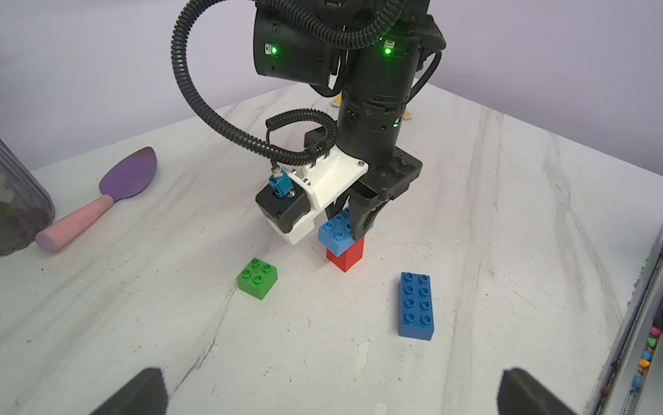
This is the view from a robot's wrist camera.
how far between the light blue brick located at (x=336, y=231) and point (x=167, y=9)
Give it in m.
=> 0.484
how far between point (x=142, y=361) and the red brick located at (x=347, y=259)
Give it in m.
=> 0.224
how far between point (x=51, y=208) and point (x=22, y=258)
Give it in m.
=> 0.070
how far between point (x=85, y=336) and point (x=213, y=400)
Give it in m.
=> 0.150
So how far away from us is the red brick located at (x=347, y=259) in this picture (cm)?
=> 40.1
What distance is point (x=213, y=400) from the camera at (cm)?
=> 30.8
